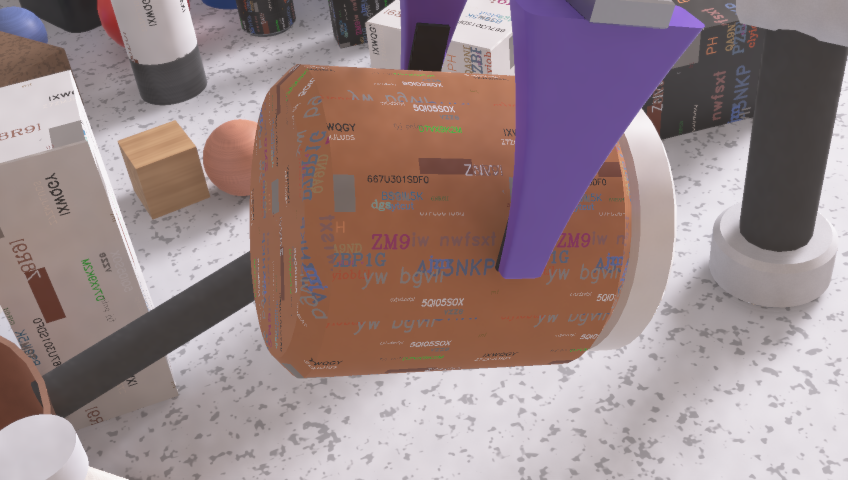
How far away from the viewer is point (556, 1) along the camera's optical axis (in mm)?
212

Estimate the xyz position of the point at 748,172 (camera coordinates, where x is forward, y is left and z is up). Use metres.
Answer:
(0.589, -0.190, 0.040)

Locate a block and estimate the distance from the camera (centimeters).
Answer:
(164, 169), 72.7 centimeters

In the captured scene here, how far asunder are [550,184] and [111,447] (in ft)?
1.379

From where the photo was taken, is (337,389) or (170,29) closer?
(337,389)

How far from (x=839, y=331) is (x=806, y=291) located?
0.030 m

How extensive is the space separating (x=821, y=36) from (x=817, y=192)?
108 mm

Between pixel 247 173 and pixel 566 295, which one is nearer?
pixel 566 295

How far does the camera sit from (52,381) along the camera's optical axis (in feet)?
1.499

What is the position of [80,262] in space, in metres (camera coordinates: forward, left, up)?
(0.524, 0.179, -0.012)

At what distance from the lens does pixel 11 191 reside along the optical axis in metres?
0.487

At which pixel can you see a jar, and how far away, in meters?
(427, 229), 0.252 meters

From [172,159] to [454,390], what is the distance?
0.285 meters

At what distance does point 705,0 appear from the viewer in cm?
74.7

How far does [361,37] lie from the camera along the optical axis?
925 millimetres

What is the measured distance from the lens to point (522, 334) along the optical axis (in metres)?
0.275

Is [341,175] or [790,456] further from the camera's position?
[790,456]

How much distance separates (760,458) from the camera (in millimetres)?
528

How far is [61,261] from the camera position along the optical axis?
0.520m
